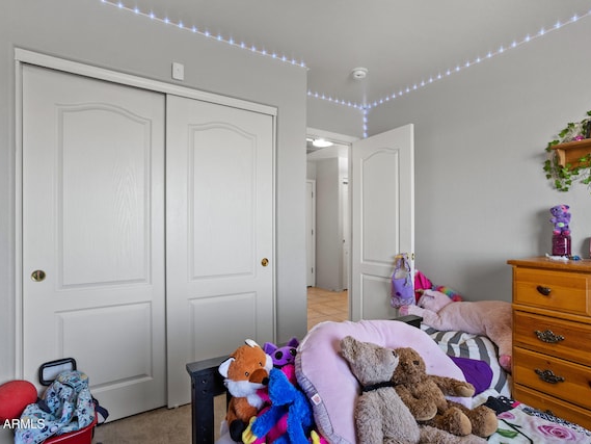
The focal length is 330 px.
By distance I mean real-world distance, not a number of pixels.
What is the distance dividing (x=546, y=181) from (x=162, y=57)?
2.69m

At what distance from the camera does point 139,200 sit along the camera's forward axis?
6.84 feet

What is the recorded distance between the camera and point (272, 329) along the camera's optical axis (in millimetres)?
2554

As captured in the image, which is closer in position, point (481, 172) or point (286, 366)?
point (286, 366)

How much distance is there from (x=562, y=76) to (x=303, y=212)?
2.00 meters

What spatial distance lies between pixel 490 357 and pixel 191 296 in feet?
6.46

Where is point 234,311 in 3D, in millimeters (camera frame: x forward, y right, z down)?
(2402, -448, 655)

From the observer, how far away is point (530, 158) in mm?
2286

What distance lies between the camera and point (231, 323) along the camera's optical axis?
7.85ft

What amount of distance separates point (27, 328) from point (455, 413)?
6.87ft

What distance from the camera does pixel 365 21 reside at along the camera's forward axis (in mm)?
2066

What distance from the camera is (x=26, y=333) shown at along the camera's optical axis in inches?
70.2

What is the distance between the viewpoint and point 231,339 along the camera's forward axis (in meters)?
2.40

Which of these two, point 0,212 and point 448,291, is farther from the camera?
point 448,291

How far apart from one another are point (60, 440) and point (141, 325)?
67 cm

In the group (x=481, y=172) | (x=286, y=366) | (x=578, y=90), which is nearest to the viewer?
(x=286, y=366)

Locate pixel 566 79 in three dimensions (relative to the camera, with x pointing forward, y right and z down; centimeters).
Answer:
(211, 179, -94)

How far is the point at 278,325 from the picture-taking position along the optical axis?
257 centimetres

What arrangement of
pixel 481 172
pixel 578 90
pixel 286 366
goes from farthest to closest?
1. pixel 481 172
2. pixel 578 90
3. pixel 286 366

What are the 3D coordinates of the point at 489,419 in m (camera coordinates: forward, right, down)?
(1.05, 0.64, 0.65)

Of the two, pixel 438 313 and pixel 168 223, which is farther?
pixel 438 313

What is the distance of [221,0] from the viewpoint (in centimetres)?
192

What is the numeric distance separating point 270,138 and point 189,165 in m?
0.67
